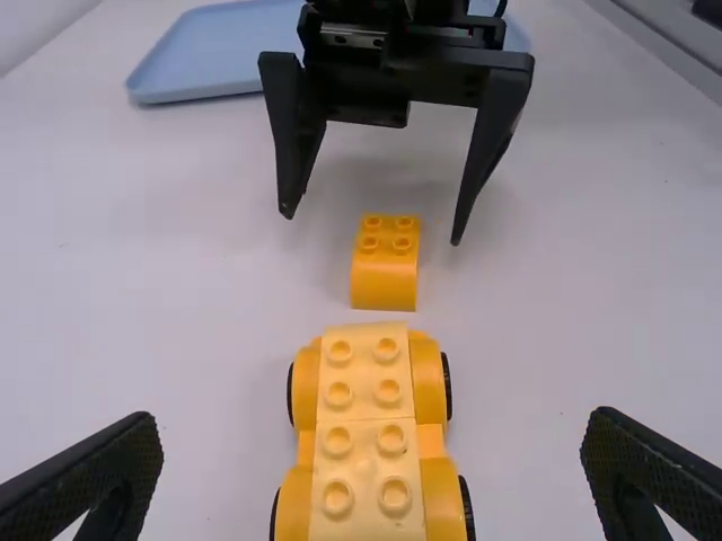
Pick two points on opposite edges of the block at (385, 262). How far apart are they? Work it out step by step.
True size ≈ 3.2 cm
Endpoints: (352, 261), (419, 264)
Size in the image = sqrt((419 - 352)^2 + (264 - 261)^2) = 67 px
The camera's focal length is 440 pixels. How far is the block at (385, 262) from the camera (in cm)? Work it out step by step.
Distance = focal length * true size / size in the image = 440 * 3.2 / 67 = 21.0 cm
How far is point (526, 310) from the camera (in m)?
0.213
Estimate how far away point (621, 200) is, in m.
0.264
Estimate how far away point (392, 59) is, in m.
0.202
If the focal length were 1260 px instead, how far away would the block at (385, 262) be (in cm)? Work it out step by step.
Distance = focal length * true size / size in the image = 1260 * 3.2 / 67 = 60.2 cm
